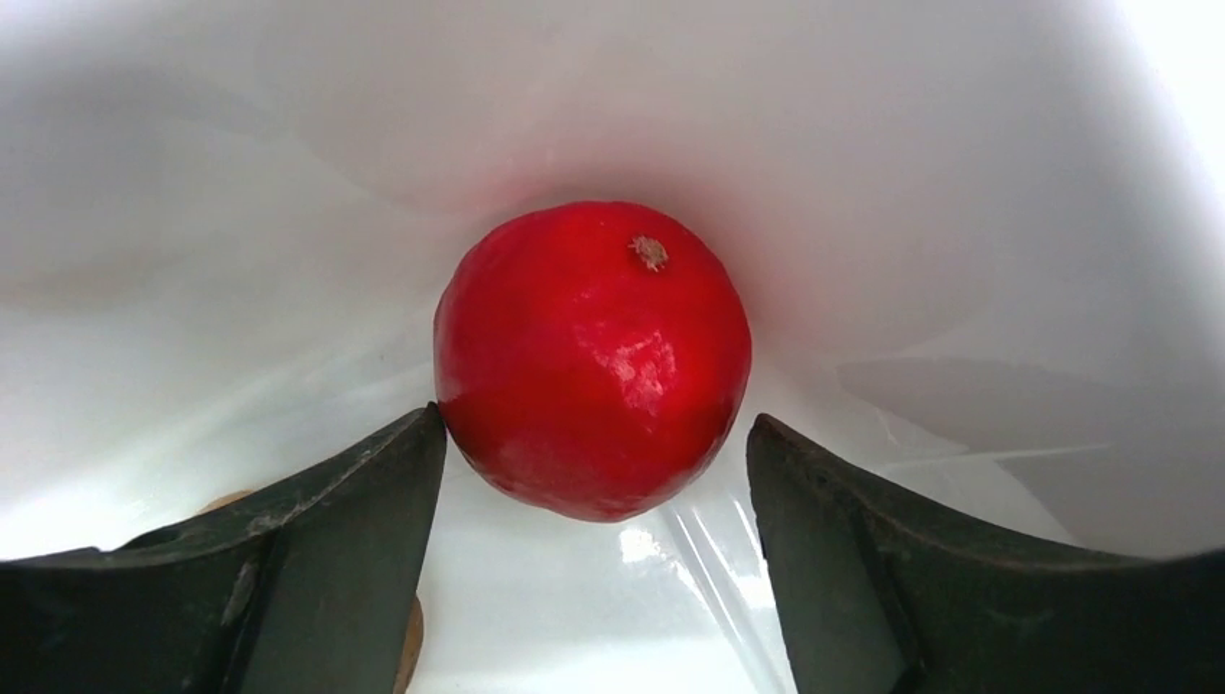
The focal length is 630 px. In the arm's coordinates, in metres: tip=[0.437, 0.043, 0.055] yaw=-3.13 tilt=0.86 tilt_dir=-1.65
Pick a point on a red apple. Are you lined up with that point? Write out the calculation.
Red apple: pixel (592, 343)
Spot straight below the gripper: (593, 431)
Offset right in the picture ≈ -0.002 m
Offset up in the picture ≈ 0.021 m
Picture right, in the arm's axes = (cos(yaw), sin(yaw)) = (cos(-3.13), sin(-3.13)) = (-1.000, -0.012)
Picture up, in the arm's axes = (-sin(yaw), cos(yaw)) = (0.012, -1.000)
Move = offset right × picture right + offset up × picture up = -0.002 × (-1.000, -0.012) + 0.021 × (0.012, -1.000) = (0.002, -0.021) m
New position = tip + move = (0.437, 0.043) + (0.002, -0.021) = (0.439, 0.022) m
Length of the move = √(0.002² + (-0.021)²) = 0.021 m
Lined up (within 0.02 m)? 0.021 ≥ 0.02, so no
